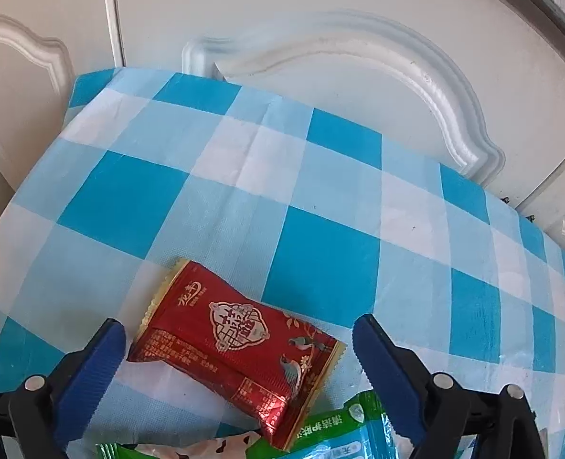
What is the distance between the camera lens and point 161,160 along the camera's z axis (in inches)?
6.07

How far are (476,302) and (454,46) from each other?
0.552ft

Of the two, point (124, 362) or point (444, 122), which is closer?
point (124, 362)

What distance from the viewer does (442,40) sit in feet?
0.469

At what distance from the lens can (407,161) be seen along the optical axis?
0.677ft

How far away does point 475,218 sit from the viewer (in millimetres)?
199

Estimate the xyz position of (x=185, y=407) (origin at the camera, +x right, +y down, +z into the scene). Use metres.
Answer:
(-0.037, 0.072, 0.097)

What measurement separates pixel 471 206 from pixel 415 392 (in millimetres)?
193

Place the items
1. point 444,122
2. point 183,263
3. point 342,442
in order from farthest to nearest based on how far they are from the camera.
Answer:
1. point 444,122
2. point 183,263
3. point 342,442

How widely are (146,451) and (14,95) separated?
407 millimetres

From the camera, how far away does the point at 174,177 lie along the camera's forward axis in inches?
5.92

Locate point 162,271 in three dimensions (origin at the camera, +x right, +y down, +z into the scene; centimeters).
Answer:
(-5.4, 1.9, 12.3)

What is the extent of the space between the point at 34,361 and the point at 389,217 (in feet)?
0.678

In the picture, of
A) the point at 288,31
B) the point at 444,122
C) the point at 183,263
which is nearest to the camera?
the point at 183,263

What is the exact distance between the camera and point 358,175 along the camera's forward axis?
18.4 centimetres

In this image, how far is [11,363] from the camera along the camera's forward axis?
79mm

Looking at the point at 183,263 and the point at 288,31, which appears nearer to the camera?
the point at 183,263

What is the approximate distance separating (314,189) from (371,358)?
0.330 feet

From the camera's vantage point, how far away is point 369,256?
15.5 cm

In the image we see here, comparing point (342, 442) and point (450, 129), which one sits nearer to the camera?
point (342, 442)

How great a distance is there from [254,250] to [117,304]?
6.9 cm

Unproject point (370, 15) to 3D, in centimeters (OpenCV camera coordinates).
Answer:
(6.2, -13.5, 14.4)

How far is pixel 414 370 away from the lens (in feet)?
0.251
